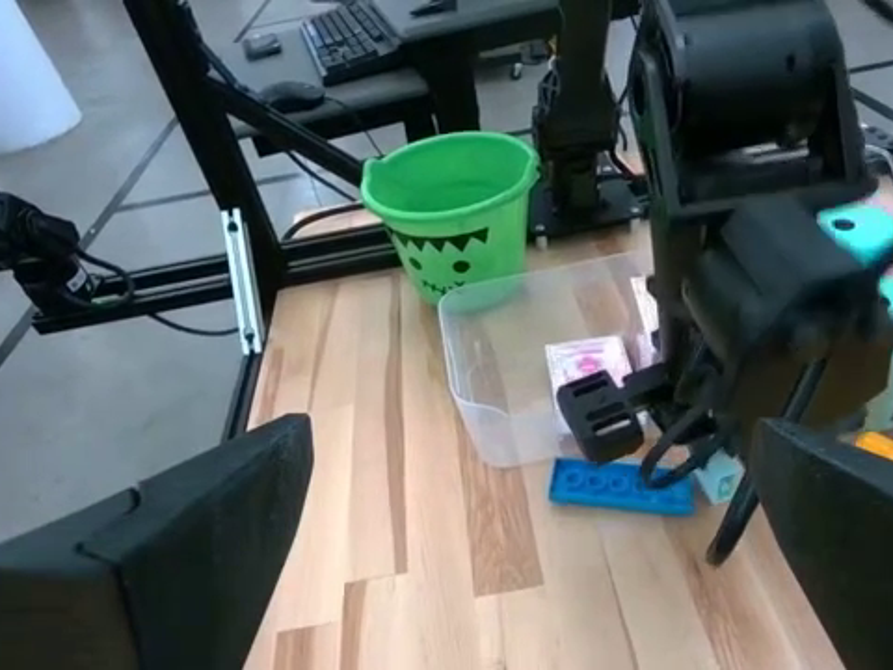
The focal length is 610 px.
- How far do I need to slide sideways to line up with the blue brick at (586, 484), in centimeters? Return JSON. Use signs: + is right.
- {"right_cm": 6.8}
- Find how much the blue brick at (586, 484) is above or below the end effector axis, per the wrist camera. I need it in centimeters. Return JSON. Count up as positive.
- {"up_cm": -19.5}
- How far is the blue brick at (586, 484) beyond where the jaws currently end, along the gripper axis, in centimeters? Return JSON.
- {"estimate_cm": 27.1}
